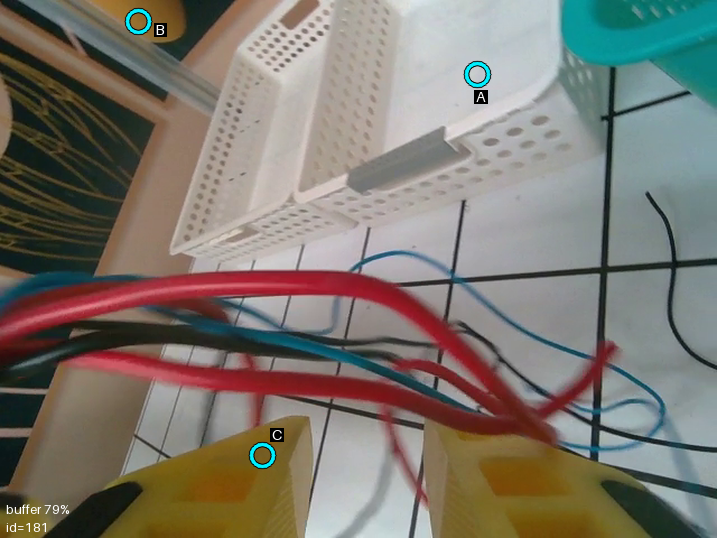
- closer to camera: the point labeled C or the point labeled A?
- Going with the point labeled C.
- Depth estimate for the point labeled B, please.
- Somewhere near 69.1 cm.
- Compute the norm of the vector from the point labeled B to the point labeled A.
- Best guess: 60.1 cm.
